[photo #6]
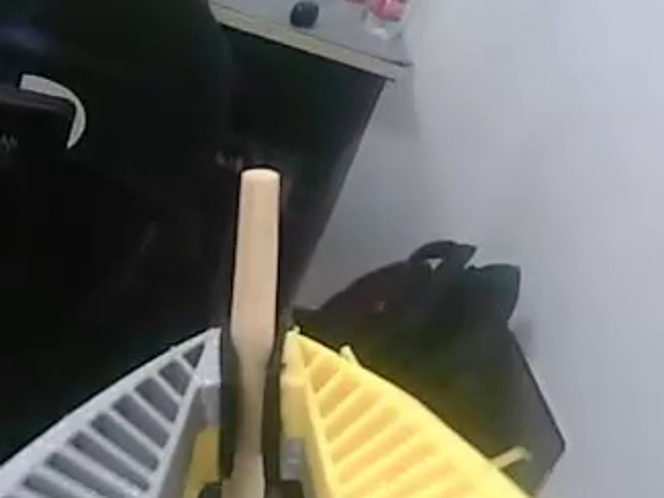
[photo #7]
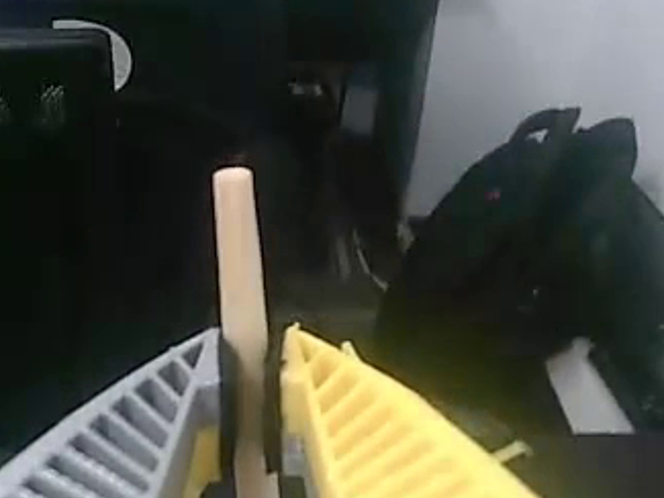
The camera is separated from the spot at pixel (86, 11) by 2 feet.
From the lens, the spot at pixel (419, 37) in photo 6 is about 7 feet away.
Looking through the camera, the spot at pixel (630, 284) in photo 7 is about 4 feet away.
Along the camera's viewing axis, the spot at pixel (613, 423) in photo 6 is 4 feet out.
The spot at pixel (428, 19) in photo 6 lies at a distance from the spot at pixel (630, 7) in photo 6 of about 2 feet.
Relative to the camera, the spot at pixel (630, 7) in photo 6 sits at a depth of 4 feet.
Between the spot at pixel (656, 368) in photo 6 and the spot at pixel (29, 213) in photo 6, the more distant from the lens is the spot at pixel (656, 368) in photo 6.
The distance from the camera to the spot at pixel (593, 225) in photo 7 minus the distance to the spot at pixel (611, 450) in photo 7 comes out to 3 feet.
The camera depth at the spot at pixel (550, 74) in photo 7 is 5 feet.
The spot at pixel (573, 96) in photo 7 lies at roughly 5 feet from the camera.
